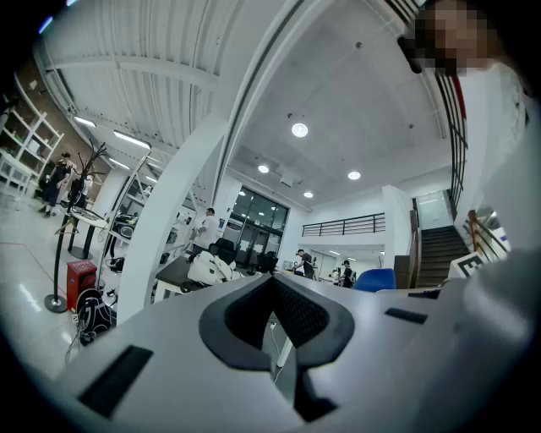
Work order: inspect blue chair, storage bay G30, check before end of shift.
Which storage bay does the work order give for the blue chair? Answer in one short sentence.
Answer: The work order gives storage bay G30.
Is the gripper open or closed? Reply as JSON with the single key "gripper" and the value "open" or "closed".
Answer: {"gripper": "open"}
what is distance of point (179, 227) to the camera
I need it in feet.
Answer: roughly 8.8 ft
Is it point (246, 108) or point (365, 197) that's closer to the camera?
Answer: point (246, 108)
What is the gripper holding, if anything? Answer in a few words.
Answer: Nothing that can be seen.
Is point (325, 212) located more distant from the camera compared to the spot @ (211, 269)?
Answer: yes
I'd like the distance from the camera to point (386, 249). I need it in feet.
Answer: roughly 3.2 ft
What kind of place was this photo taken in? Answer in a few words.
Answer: A large indoor workspace with stairs.
